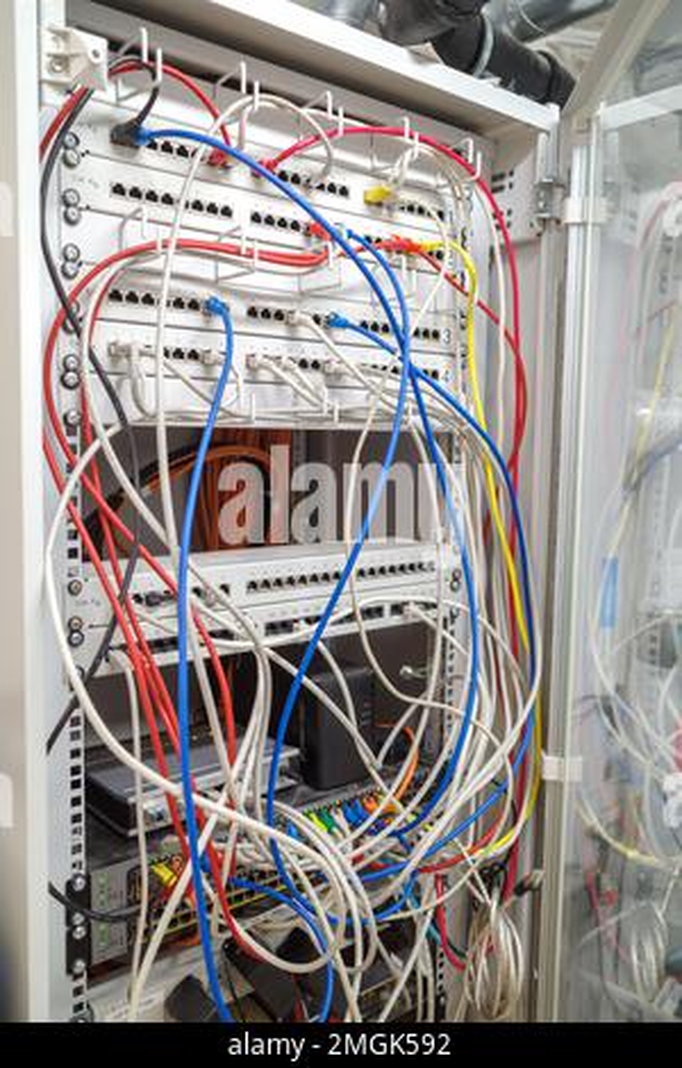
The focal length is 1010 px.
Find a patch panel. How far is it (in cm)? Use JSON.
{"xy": [278, 594], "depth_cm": 113.6}
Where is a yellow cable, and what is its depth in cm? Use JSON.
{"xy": [494, 510], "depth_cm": 129.4}
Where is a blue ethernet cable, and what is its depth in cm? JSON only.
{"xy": [383, 476], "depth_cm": 104.0}
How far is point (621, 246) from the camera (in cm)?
121.5
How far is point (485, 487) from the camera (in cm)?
131.7
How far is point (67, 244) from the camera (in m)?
0.965
